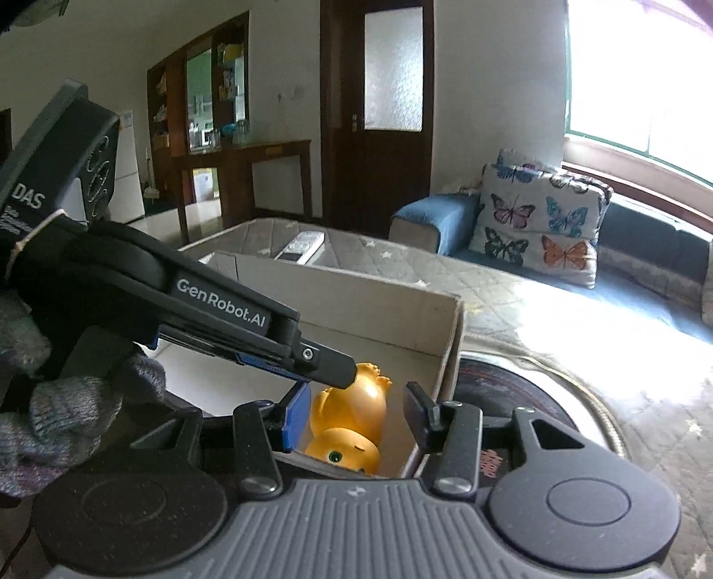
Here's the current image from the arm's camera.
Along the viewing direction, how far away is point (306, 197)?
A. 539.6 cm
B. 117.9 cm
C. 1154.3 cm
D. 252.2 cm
D.
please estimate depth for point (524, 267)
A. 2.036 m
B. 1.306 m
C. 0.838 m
B.
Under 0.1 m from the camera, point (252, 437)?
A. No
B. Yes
B.
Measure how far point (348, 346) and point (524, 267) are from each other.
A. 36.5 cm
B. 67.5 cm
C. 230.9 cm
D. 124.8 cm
D.
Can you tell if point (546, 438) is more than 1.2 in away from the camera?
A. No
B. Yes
B.
